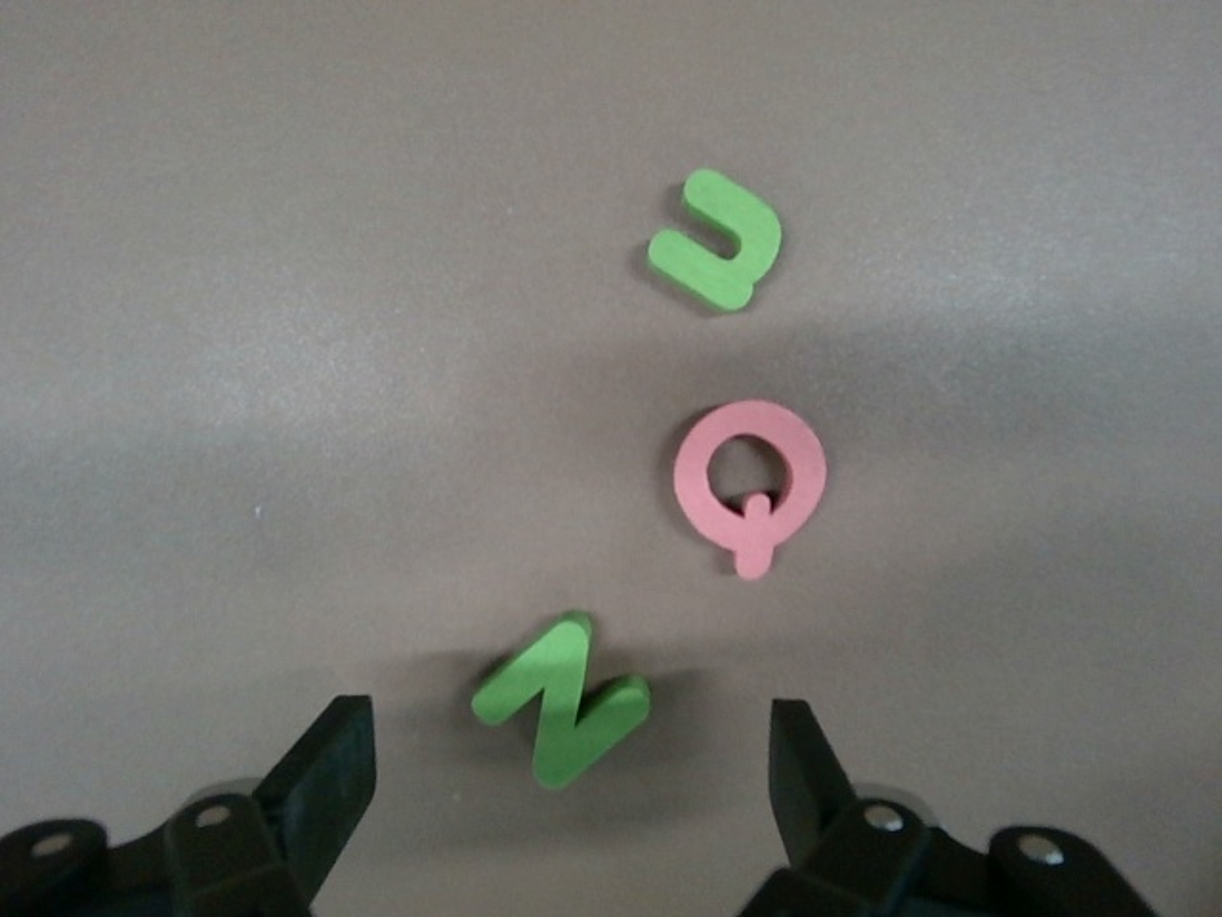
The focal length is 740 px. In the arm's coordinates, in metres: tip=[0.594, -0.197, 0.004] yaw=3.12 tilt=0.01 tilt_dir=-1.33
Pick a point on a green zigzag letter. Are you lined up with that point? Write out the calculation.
Green zigzag letter: at (579, 734)
Spot straight below the gripper: (571, 740)
Gap right in the image ≈ 0.002 m
Gap up in the image ≈ 0.001 m
Image right, in the arm's axes = (cos(yaw), sin(yaw)) = (cos(3.12), sin(3.12)) = (-1.000, 0.022)
Image up, in the arm's axes = (-sin(yaw), cos(yaw)) = (-0.022, -1.000)
Move = gap right × image right + gap up × image up = 0.002 × (-1.000, 0.022) + 0.001 × (-0.022, -1.000) = (-0.002, -0.001) m
Target = tip + move = (0.594, -0.197) + (-0.002, -0.001) = (0.592, -0.198) m
Length of the move = √((-0.002)² + (-0.001)²) = 0.002 m
Lined up (within 0.02 m)? 0.002 < 0.02, so yes
